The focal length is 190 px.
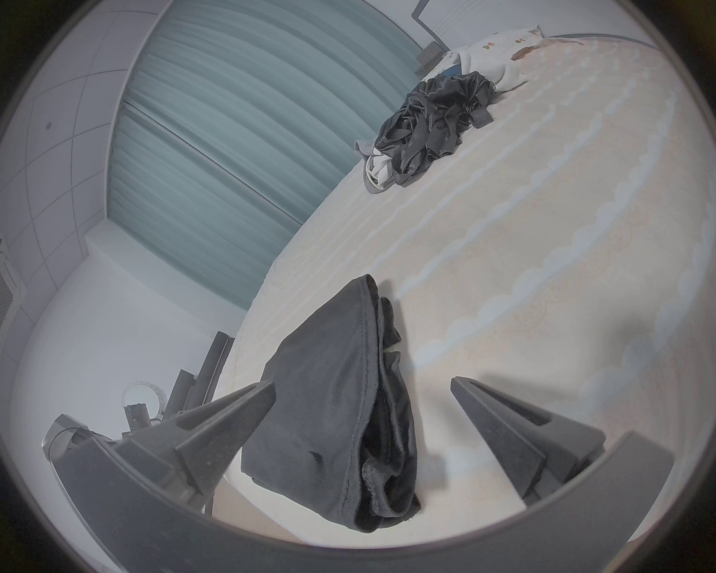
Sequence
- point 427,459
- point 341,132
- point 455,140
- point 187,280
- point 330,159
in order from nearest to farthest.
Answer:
point 427,459, point 455,140, point 341,132, point 330,159, point 187,280

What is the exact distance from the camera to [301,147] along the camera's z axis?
126.1 centimetres

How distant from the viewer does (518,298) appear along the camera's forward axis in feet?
0.342

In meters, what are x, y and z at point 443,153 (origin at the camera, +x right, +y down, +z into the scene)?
(0.147, -0.227, 0.272)

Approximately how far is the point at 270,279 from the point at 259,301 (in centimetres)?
18.8

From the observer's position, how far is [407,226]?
0.254 metres

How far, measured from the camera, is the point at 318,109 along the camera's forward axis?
1075 millimetres

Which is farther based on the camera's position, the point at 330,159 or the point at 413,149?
the point at 330,159

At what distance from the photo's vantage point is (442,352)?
0.129m

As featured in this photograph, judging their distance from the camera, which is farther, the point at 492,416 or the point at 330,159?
the point at 330,159

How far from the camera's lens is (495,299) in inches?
4.61

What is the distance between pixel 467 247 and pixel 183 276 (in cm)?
307.9

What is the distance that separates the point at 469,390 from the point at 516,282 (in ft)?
0.281

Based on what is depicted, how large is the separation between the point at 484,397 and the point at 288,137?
5.711 feet

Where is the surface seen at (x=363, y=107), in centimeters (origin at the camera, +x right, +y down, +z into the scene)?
(4.0, -128.2, 107.7)

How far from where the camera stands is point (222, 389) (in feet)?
2.233

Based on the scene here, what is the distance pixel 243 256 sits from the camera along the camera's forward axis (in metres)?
1.935

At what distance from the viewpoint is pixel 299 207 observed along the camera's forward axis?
160.6 centimetres

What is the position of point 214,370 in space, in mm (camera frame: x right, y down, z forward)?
(-1683, 987, 1833)

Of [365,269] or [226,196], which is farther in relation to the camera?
[226,196]

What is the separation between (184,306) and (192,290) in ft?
0.824

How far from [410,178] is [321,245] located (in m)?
0.323

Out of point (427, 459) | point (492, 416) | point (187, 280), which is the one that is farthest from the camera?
point (187, 280)
